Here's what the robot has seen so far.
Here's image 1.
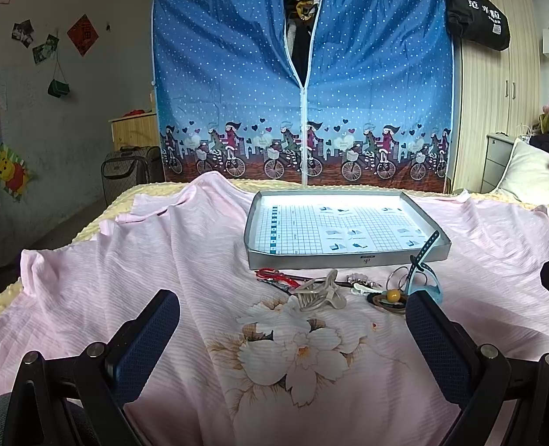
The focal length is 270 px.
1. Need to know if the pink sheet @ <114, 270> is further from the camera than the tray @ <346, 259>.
Nope
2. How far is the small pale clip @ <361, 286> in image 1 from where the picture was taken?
349 millimeters
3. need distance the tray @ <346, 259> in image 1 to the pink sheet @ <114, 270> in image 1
338 millimeters
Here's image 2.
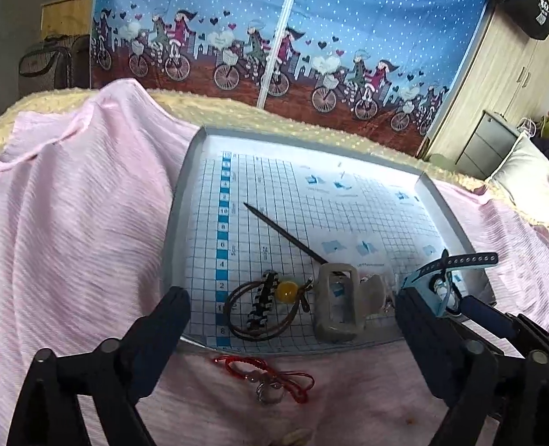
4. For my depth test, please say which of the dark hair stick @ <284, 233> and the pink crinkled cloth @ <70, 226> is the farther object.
The dark hair stick
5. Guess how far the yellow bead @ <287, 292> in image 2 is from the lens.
199 millimeters
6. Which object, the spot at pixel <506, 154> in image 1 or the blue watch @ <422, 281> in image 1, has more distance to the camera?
The spot at pixel <506, 154> in image 1
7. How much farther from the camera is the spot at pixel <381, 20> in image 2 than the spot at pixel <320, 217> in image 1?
124 millimeters
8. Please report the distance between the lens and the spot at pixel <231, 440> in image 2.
125 millimeters
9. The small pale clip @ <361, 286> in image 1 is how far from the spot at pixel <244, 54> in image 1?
1140 millimeters
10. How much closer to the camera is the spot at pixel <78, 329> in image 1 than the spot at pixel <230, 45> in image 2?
533 millimeters
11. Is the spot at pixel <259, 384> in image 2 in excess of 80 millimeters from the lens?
Yep
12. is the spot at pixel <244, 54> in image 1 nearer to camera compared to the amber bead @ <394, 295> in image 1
Nope
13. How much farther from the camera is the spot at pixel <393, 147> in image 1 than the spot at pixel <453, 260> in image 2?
939 millimeters
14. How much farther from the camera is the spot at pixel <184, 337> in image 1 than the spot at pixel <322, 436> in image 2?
95 millimeters
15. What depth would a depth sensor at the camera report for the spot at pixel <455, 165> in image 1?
1195 millimeters
